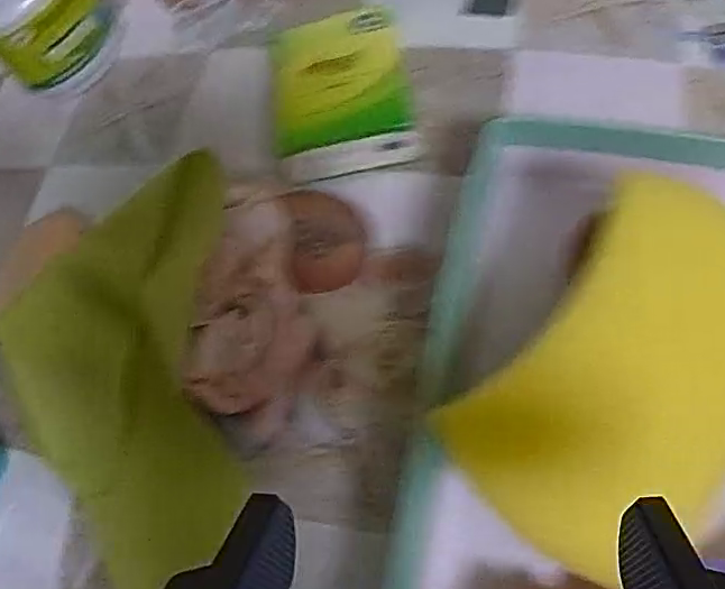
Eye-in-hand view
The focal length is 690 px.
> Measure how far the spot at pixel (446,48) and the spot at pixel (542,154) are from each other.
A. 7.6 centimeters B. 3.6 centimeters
A
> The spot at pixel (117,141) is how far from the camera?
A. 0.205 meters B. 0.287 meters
B
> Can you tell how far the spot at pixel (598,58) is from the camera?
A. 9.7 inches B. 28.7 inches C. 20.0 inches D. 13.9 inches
A
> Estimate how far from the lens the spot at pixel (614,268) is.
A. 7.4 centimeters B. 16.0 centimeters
B
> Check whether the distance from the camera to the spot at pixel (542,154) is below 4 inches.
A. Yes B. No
B
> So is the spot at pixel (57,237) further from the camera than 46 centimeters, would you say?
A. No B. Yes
A
